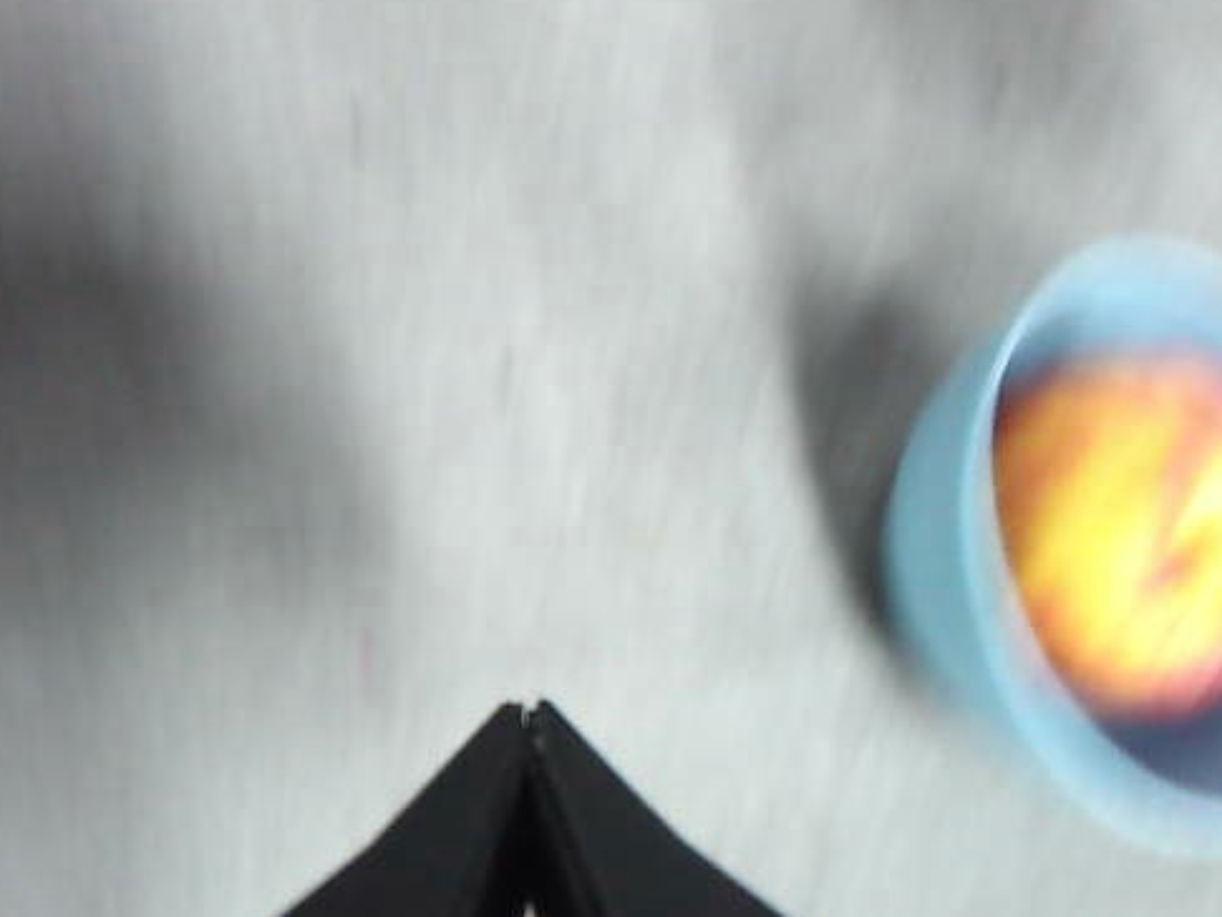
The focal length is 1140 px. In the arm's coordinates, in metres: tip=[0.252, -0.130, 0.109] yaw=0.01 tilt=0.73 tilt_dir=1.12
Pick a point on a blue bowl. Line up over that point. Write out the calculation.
Blue bowl: at (943, 535)
Where the gripper would land: (335, 779)
Gap right in the image ~ 0.111 m
Gap up in the image ~ 0.047 m
Image right, in the arm's axes = (cos(yaw), sin(yaw)) = (cos(0.01), sin(0.01)) = (1.000, 0.010)
Image up, in the arm's axes = (-sin(yaw), cos(yaw)) = (-0.010, 1.000)
Move = gap right * image right + gap up * image up = 0.111 * (1.000, 0.010) + 0.047 * (-0.010, 1.000) = (0.111, 0.048) m
Goal = tip + move = (0.252, -0.130) + (0.111, 0.048) = (0.363, -0.082) m
Length of the move = sqrt(0.111**2 + 0.048**2) = 0.121 m
Already lined up (within 0.02 m)? 0.121 >= 0.02, so no
